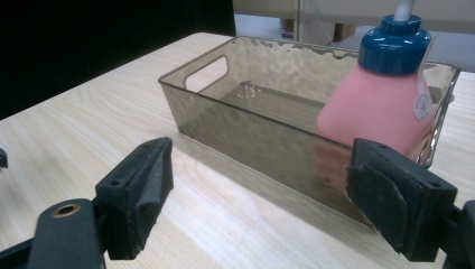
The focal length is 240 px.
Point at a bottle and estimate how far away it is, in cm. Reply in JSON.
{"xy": [378, 109], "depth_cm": 15.1}
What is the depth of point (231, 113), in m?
0.22
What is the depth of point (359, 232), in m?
0.19
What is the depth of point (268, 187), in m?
0.24
